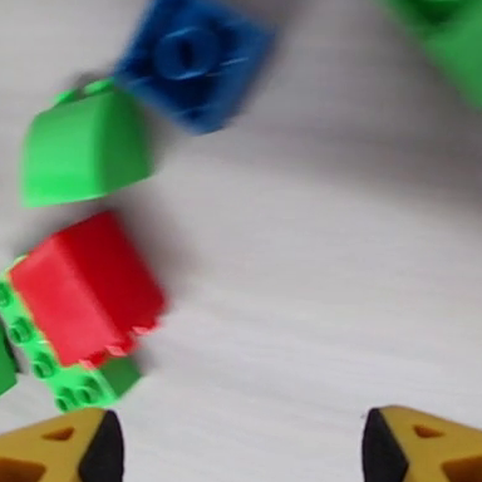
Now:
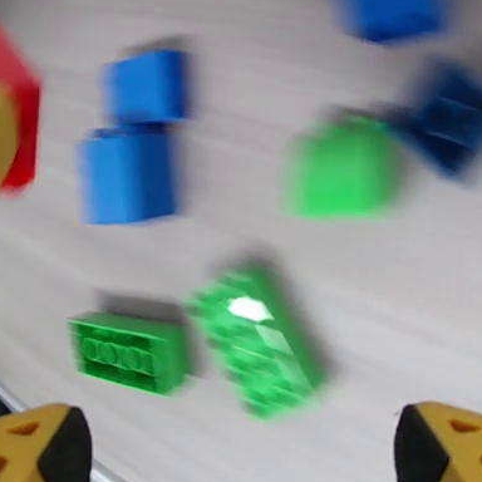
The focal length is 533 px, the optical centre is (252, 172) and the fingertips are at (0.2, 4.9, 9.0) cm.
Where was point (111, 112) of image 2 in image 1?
out of view
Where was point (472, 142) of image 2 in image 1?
[211, 78]
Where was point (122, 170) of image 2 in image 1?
out of view
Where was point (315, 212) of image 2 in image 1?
[44, 198]
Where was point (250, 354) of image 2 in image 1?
[49, 345]
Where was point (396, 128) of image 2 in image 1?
[130, 80]
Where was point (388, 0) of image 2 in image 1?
out of view
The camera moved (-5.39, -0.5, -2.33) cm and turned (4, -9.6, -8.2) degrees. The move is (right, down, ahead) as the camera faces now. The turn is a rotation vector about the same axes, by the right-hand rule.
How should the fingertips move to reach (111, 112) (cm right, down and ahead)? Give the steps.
Same point in image 1: out of view, so can't triangulate
Depth by eye ≈ 24.2 cm
Right of the camera ≈ -6.6 cm
Down from the camera ≈ -2.8 cm
Offset = (right, down, depth) − fingertips = (-6.6, -2.8, 24.2) − (0.2, 4.9, 9.0) = (-6.8, -7.7, 15.2) cm
Between the fingers? no
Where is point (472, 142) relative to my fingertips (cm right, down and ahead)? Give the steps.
Same point in image 1: (211, 78)
Lens distortion: too large to triangulate
Depth by eye ≈ 15.8 cm
Right of the camera ≈ 7.0 cm
Down from the camera ≈ -0.9 cm
Offset = (right, down, depth) − fingertips = (7.0, -0.9, 15.8) − (0.2, 4.9, 9.0) = (6.8, -5.8, 6.8) cm
Between the fingers? no
